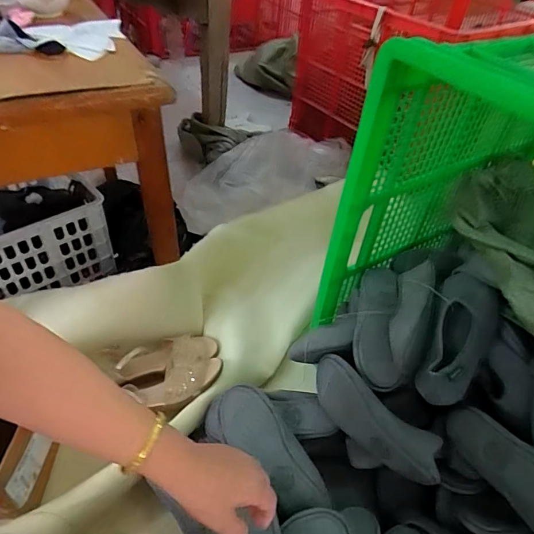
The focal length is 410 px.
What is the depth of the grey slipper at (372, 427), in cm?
65.6
